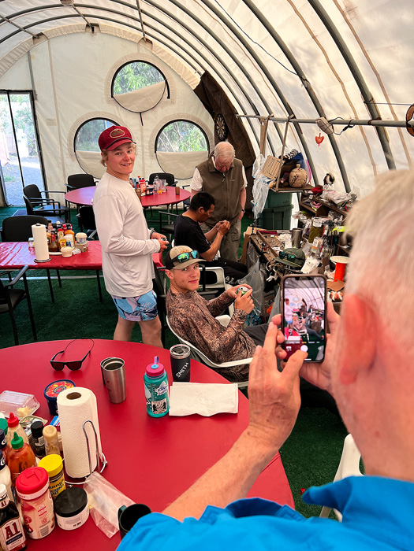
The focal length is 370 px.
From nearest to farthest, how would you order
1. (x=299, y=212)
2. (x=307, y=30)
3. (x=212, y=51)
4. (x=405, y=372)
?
(x=405, y=372) < (x=307, y=30) < (x=299, y=212) < (x=212, y=51)

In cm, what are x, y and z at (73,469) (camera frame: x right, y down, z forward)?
(-50, 73, 139)

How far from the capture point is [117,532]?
124cm

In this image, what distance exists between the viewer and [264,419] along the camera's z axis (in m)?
1.06

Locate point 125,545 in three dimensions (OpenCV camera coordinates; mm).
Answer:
(-136, 453, 625)

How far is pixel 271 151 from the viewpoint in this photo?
8039 mm

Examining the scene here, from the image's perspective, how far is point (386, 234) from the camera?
58 centimetres

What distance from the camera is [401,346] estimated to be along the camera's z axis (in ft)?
1.78

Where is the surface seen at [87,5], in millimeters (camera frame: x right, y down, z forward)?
(-2716, -6138, 8430)

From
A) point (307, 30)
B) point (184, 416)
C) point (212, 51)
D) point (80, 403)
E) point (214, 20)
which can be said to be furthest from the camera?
point (212, 51)

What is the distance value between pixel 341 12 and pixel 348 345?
11.7 ft

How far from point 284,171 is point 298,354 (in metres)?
3.77

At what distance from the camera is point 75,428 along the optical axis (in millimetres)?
1337

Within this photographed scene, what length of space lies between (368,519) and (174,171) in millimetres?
11084

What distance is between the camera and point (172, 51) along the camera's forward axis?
33.3 feet

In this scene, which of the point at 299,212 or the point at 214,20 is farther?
the point at 214,20

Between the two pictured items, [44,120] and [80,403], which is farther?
[44,120]

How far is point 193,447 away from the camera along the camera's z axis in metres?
1.58

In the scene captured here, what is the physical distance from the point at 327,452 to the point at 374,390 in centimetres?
254

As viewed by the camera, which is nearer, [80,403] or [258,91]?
[80,403]

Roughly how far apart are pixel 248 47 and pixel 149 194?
11.2ft

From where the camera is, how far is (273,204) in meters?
6.49

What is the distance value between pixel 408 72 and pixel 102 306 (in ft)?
14.0
